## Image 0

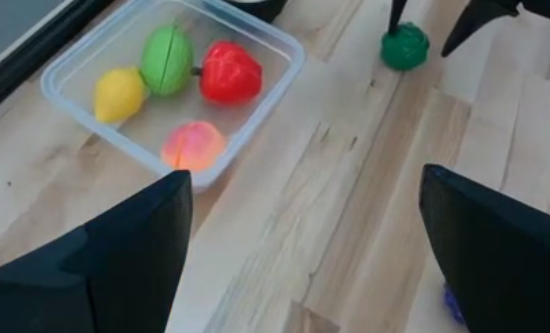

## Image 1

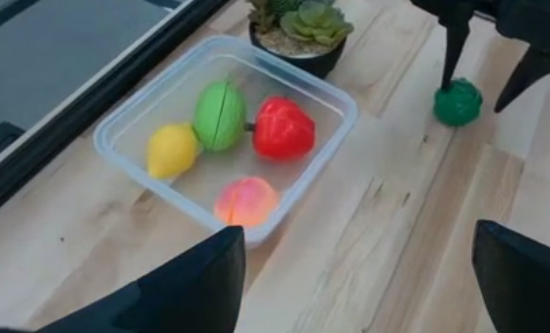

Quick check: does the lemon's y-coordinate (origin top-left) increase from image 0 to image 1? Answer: Yes.
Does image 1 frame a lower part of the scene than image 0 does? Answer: No.
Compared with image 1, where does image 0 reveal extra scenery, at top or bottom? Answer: Bottom.
